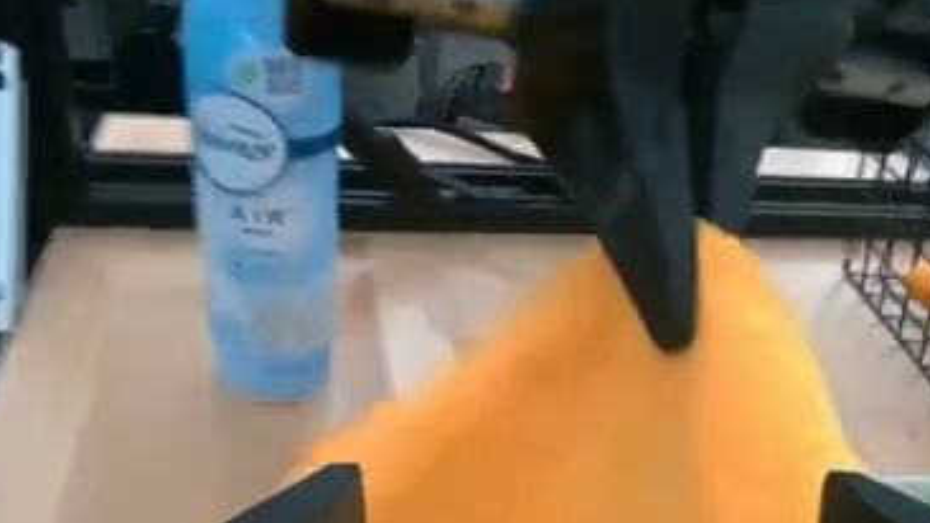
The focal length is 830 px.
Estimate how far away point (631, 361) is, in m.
0.178
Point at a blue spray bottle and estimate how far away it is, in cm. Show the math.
Pixel: (265, 95)
Edge pixels: (194, 151), (336, 141)
Size in the image = sqrt((336 - 194)^2 + (151 - 141)^2) = 142 px
True size: about 5.5 cm
Depth = focal length * true size / size in the image = 830 * 5.5 / 142 = 32.1 cm
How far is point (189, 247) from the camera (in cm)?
49.2
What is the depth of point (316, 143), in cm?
32.4
